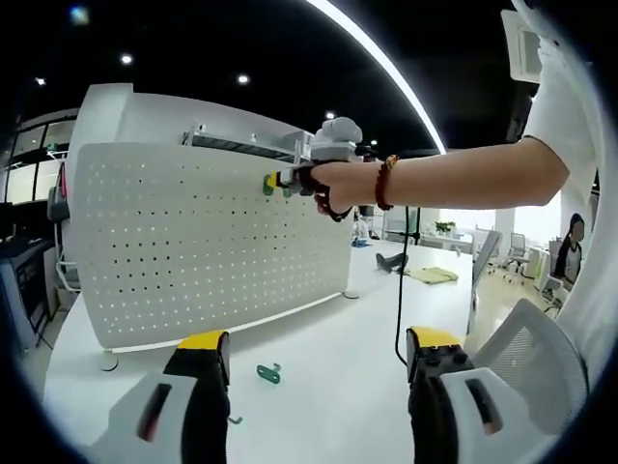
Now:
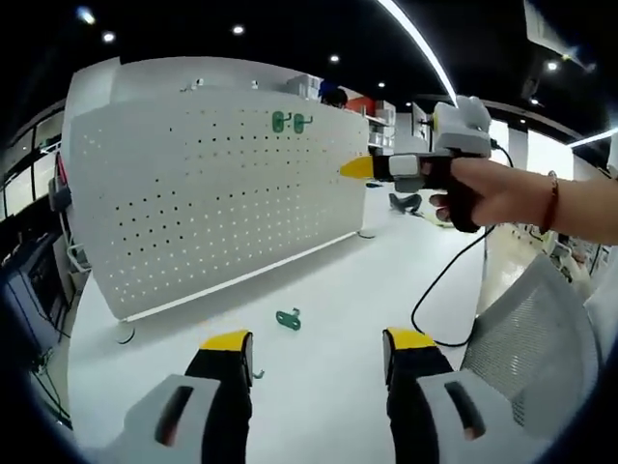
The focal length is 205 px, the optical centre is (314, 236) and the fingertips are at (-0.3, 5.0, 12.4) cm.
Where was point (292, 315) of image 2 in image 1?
[272, 370]
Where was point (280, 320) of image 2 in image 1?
[260, 373]
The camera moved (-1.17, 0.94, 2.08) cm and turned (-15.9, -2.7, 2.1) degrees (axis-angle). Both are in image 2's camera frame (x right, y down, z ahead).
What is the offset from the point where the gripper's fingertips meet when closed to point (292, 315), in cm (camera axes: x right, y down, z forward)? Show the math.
Same point in image 1: (272, 370)
Lens distortion: too large to triangulate
Depth by eye ≈ 29.3 cm
Right of the camera ≈ -3.4 cm
Down from the camera ≈ 11.9 cm
From the fingertips = (right, down, depth) - fingertips = (-3.4, 11.9, 29.3) - (-0.3, 5.0, 12.4) = (-3.1, 6.9, 16.9) cm
Would the fingertips close on that exact spot? no
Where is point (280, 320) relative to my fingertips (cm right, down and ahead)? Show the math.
Same point in image 1: (260, 373)
Lens distortion: too large to triangulate
Depth by eye ≈ 30.4 cm
Right of the camera ≈ -5.4 cm
Down from the camera ≈ 13.3 cm
From the fingertips = (right, down, depth) - fingertips = (-5.4, 13.3, 30.4) - (-0.3, 5.0, 12.4) = (-5.1, 8.3, 18.0) cm
Would the fingertips close on that exact spot? no
